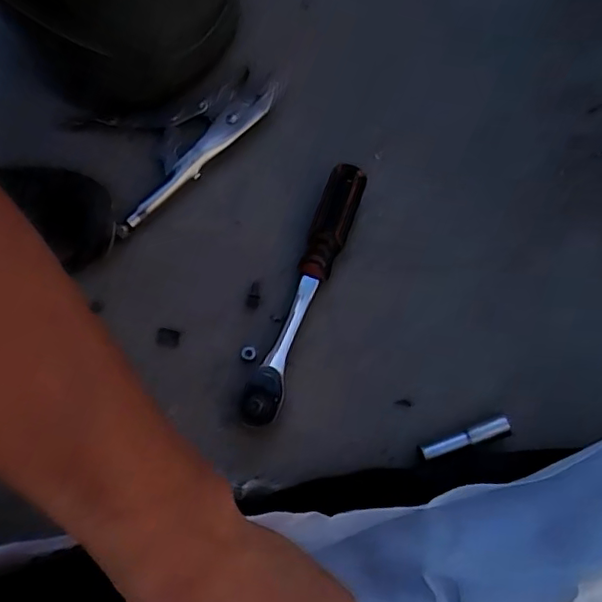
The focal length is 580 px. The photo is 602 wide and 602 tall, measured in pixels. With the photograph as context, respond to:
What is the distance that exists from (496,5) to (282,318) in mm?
424

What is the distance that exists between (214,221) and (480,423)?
0.300 m

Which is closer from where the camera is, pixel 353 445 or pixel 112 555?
pixel 112 555

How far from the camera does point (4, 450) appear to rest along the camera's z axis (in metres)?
0.207

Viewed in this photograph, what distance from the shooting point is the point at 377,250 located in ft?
1.733

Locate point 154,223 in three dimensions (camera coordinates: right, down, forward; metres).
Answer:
(-0.139, -0.073, 0.552)

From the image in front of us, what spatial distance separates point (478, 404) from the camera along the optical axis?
0.501 metres

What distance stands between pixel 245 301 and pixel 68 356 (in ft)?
1.092

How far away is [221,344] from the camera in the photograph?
52.3cm

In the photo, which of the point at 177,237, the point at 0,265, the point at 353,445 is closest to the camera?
the point at 0,265

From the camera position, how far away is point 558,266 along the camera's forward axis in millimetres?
537

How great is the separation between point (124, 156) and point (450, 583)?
47.1 cm

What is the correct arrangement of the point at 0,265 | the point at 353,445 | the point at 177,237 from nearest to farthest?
1. the point at 0,265
2. the point at 353,445
3. the point at 177,237

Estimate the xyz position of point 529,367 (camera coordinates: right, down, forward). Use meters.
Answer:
(0.201, 0.058, 0.513)

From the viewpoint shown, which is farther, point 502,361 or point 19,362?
point 502,361

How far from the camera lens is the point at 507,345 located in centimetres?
51.6

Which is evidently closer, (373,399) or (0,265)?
(0,265)

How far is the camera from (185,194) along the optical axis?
562 mm

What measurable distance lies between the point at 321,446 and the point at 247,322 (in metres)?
0.129

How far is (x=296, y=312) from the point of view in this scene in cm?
51.9

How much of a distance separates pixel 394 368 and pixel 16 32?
0.460m

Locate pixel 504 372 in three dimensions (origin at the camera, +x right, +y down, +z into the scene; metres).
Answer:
(0.178, 0.062, 0.510)

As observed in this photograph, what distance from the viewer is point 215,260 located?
54.3 centimetres
